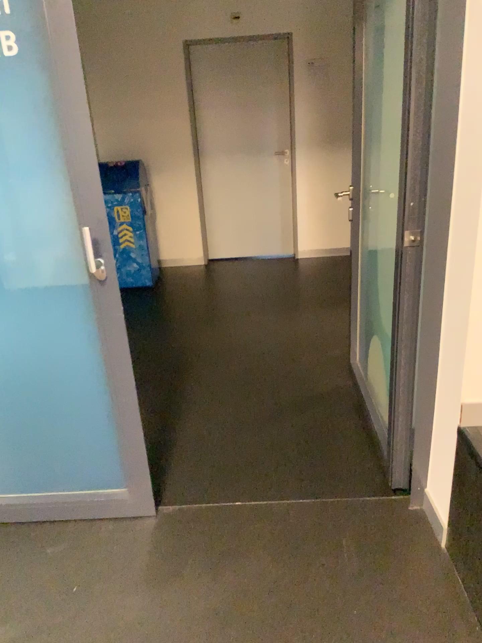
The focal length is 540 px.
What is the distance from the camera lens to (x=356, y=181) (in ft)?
8.23

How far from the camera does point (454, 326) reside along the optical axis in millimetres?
1674

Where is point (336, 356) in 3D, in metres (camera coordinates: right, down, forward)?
(0.59, 0.26, 3.30)

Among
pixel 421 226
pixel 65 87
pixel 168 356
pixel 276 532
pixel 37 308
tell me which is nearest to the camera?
pixel 65 87

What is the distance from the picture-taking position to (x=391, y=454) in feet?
6.78

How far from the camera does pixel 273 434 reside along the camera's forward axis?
2562 mm

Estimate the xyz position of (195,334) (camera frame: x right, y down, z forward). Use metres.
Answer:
(-0.31, 0.14, 3.77)

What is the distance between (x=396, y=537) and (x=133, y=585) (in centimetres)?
91

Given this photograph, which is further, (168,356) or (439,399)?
(168,356)

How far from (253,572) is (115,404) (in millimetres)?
727

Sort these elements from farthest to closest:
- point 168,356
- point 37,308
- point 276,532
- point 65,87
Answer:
point 168,356, point 276,532, point 37,308, point 65,87

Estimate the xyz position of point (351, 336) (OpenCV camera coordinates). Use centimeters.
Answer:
(61, 12, 291)

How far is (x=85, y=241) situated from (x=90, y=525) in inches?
42.8

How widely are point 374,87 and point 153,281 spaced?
2.93 metres

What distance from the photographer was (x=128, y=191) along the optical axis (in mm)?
4609

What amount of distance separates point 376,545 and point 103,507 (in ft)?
3.29

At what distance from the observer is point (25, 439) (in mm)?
2004

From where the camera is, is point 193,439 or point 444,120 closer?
point 444,120

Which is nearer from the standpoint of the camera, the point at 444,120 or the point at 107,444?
the point at 444,120

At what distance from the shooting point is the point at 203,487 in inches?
86.3

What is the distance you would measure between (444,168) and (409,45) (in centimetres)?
36

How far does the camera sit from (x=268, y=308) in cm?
414

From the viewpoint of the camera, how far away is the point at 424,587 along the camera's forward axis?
167cm
